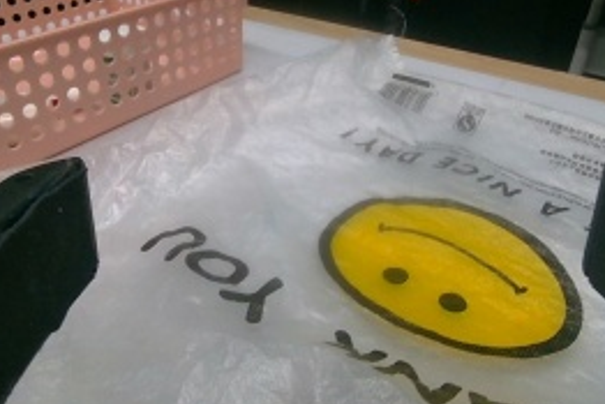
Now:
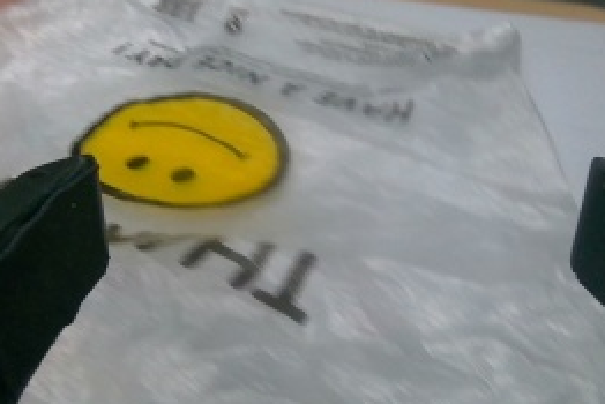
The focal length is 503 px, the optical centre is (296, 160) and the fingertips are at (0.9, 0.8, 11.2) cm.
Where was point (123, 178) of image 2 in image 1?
[385, 295]
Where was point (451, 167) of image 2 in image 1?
out of view
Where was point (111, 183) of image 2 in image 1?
[374, 299]
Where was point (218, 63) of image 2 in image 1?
[462, 166]
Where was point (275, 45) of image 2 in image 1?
[518, 151]
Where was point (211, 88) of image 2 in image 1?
[460, 196]
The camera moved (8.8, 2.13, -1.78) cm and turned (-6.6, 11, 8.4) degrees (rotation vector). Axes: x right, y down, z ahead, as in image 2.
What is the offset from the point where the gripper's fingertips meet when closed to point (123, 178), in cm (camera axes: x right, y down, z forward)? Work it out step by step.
Match in image 1: (385, 295)
Lens distortion: small
Without the rotation = (385, 295) rotated by (6.6, -11, -8.4) degrees = (301, 226)
Disparity in x = 301 - 123 = 178 px
Pixels from centre = 301 - 296 = 5 px
Depth = (focal length × move right - pixels from centre × move ahead) / disparity = (503 × 8.8 - 5 × (-1.78)) / 178 = (4426.4 - (-8.9)) / 178 = 4435.3 / 178 = 24.9 cm
Right of the camera = (x - centre x) × depth / focal length = (123 - 296) × 24.9 / 503 = -8.6 cm
Down from the camera = (y - centre y) × depth / focal length = (178 - 160) × 24.9 / 503 = 0.9 cm
From the fingertips = (right, down, depth) - fingertips = (-8.6, 0.9, 24.9) - (0.9, 0.8, 11.2) = (-9.5, 0.1, 13.7) cm
Is that point where the fingertips would close? no
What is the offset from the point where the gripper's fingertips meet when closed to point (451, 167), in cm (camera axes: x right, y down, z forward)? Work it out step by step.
Match in image 1: out of view, so can't triangulate
Estimated depth ≈ 25.5 cm
Right of the camera = (x - centre x) × depth / focal length = (451 - 296) × 25.5 / 503 = 7.9 cm
Down from the camera = (y - centre y) × depth / focal length = (167 - 160) × 25.5 / 503 = 0.4 cm
From the fingertips = (right, down, depth) - fingertips = (7.9, 0.4, 25.5) - (0.9, 0.8, 11.2) = (7.0, -0.4, 14.3) cm
Is that point where the fingertips would close? no
